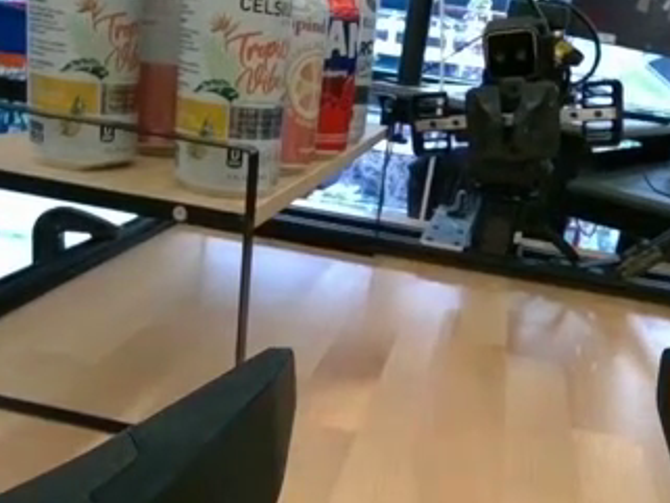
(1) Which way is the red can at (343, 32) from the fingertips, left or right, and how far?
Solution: 59 mm to the left.
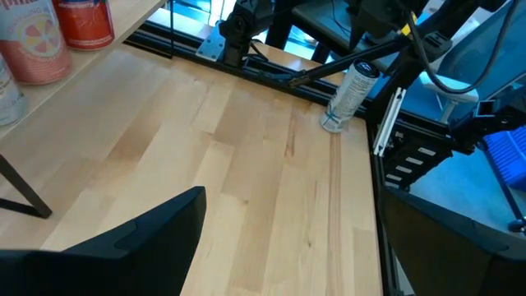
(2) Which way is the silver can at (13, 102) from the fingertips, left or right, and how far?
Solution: 246 mm to the left.
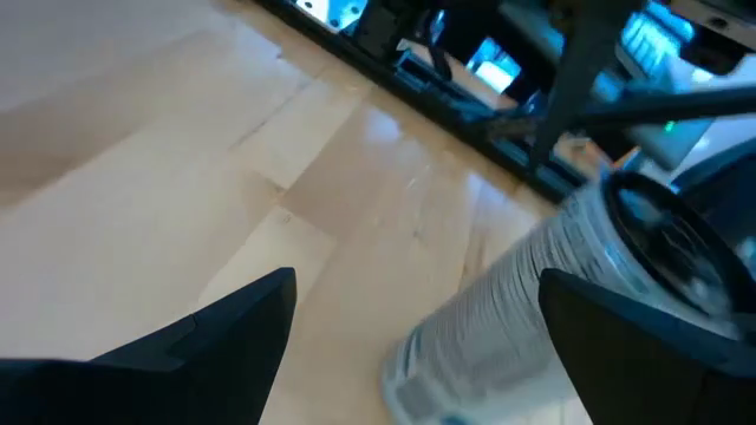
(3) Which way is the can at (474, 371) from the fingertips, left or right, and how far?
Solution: 27 mm to the right.
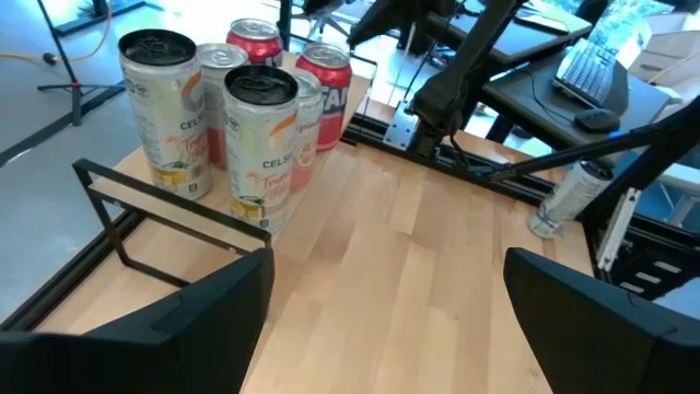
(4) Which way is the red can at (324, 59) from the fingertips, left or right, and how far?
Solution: 42 mm to the left.
